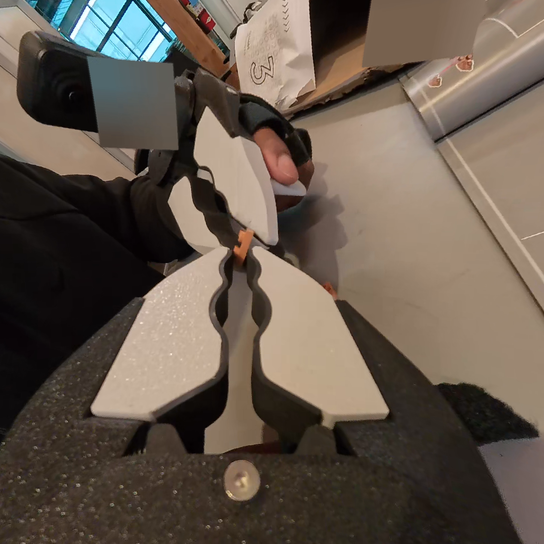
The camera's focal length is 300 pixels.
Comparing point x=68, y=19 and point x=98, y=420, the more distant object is point x=68, y=19.
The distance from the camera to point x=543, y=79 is 18 cm.
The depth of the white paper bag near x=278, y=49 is 38 cm.
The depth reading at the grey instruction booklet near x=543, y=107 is 17 cm.
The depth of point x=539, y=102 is 17 cm.
